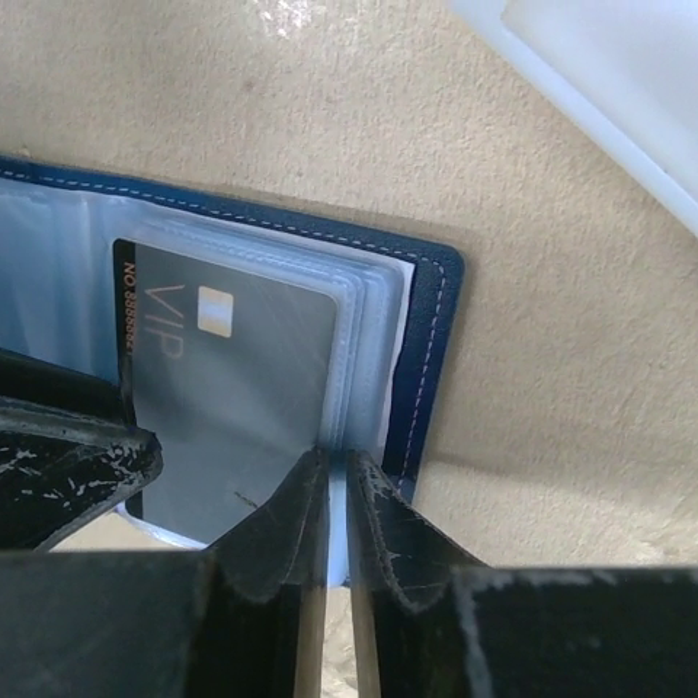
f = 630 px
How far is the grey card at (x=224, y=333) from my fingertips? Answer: About 4.1 centimetres straight-line.
